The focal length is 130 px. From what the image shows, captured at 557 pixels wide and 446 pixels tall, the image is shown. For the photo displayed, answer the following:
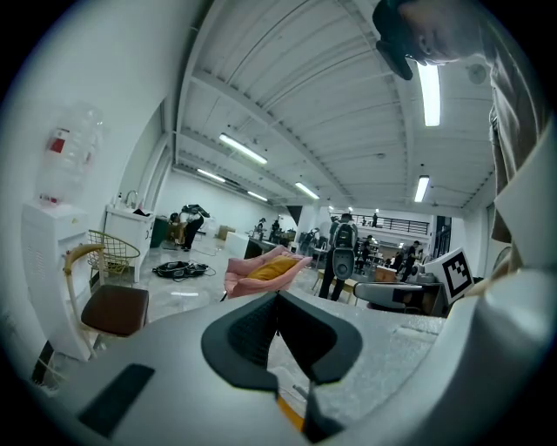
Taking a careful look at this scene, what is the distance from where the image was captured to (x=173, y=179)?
15.430 ft

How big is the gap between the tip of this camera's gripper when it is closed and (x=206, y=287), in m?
2.139

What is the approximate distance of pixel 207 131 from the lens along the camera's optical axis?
2870 millimetres

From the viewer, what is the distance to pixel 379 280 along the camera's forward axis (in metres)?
3.291

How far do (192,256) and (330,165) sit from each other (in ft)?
13.695

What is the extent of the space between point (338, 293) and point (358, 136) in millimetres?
2959

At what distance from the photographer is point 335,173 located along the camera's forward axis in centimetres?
354.9

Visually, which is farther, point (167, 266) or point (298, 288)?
point (298, 288)

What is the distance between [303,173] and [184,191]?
5013 mm

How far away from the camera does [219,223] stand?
5799 millimetres

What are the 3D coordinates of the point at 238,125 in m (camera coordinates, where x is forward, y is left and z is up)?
(2.555, 0.948, 2.338)

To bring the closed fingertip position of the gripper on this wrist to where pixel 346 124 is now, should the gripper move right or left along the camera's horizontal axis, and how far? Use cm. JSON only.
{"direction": "right", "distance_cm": 117.2}

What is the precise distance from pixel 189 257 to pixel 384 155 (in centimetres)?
485.5

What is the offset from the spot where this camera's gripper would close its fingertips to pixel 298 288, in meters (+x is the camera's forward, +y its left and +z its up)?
(2.552, -0.420, -1.281)

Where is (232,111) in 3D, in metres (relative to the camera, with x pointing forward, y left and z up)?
(2.095, 0.936, 2.347)

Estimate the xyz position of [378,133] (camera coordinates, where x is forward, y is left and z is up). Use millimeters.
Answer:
(1724, -1753, 1646)

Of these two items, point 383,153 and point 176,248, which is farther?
point 176,248

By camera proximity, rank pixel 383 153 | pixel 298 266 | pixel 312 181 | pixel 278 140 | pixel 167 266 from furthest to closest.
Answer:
1. pixel 312 181
2. pixel 278 140
3. pixel 383 153
4. pixel 167 266
5. pixel 298 266

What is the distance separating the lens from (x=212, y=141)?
130.39 inches

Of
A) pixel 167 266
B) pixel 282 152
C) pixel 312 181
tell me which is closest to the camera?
pixel 167 266

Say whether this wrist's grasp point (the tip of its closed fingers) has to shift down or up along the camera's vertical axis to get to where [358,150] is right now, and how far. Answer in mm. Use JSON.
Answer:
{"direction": "up", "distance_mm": 1681}

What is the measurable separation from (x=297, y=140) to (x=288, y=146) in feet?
1.459

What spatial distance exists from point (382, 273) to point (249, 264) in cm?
404.6

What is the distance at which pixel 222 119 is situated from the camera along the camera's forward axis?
2.387 meters

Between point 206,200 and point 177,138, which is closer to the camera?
point 177,138

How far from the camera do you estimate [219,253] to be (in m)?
3.787

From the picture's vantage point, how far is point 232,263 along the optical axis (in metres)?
1.454
